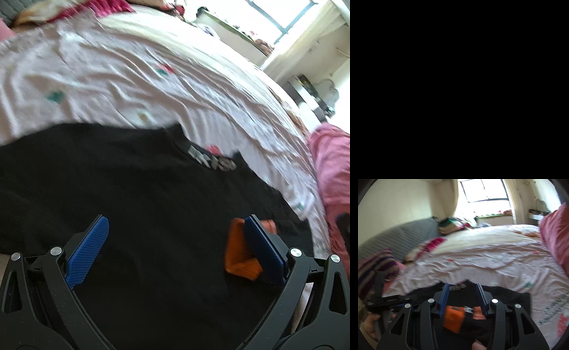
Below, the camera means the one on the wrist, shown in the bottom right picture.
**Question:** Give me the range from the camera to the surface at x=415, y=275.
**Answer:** 0.53 m

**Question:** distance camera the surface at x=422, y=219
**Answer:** 1.45 m

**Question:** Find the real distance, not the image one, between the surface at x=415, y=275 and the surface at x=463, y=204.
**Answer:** 2.56 m

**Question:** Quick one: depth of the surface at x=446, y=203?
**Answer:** 2.24 m

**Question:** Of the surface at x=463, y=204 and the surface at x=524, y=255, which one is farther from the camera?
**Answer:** The surface at x=463, y=204

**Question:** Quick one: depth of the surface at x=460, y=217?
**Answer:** 2.00 m

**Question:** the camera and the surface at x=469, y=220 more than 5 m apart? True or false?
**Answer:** False

